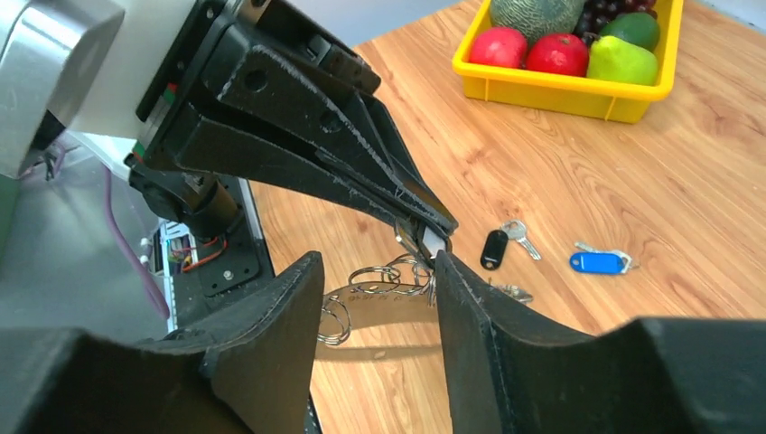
If this photo were rotated 180 degrees, would the yellow tray @ column 597, row 99 end up left of centre? yes
Suppose someone pokes the blue tag @ column 599, row 262 so it slides right in the picture; does it go toward the centre or away from the centre of the frame? away from the centre
